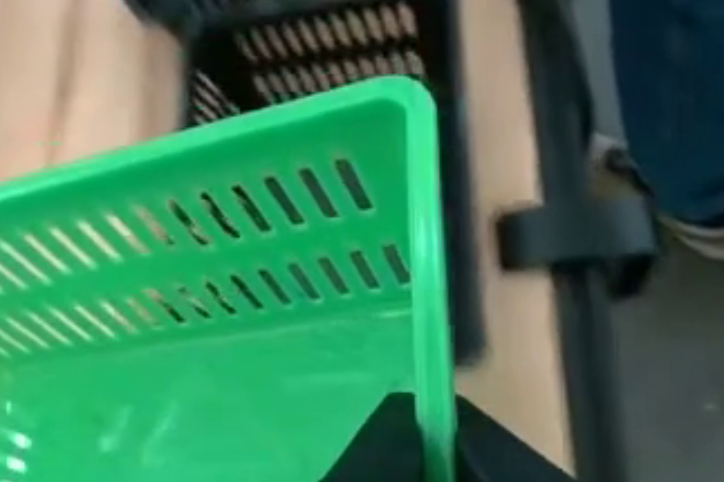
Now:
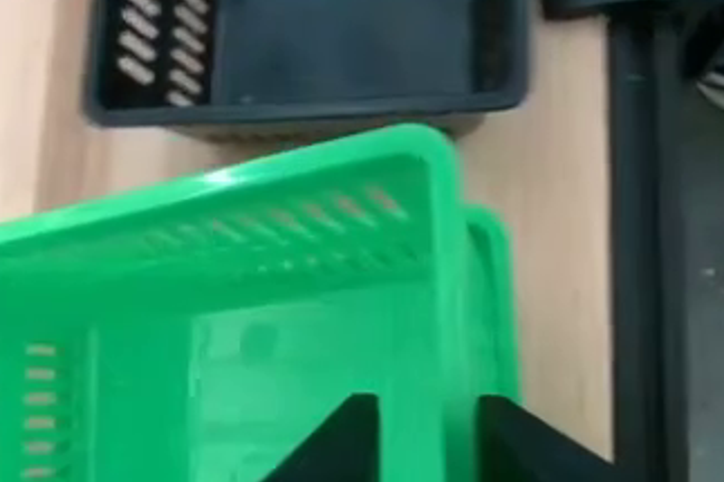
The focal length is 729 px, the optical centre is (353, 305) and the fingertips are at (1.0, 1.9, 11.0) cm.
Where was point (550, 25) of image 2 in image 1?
[506, 277]
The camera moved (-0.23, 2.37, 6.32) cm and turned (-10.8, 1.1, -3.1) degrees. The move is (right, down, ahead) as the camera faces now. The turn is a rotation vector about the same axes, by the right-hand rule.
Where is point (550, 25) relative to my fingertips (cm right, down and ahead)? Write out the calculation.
Match in image 1: (506, 277)
Lens distortion: small
Corrected for the turn = (506, 277) rotated by (10.8, -1.1, 3.1) degrees = (500, 145)
Disparity in y = 145 - 25 = 120 px
Pixels from centre = 145 - 305 = -160 px
Depth = (focal length * move down - pixels from centre * move ahead) / disparity = (729 * 2.37 - (-160) * 6.32) / 120 = (1727.73 - (-1011.2)) / 120 = 2738.93 / 120 = 22.8 cm
Right of the camera = (x - centre x) * depth / focal length = (550 - 353) * 22.8 / 729 = 6.2 cm
Down from the camera = (y - centre y) * depth / focal length = (25 - 305) * 22.8 / 729 = -8.8 cm
From the fingertips = (right, down, depth) - fingertips = (6.2, -8.8, 22.8) - (1.0, 1.9, 11.0) = (5.2, -10.7, 11.8) cm
Between the fingers? no
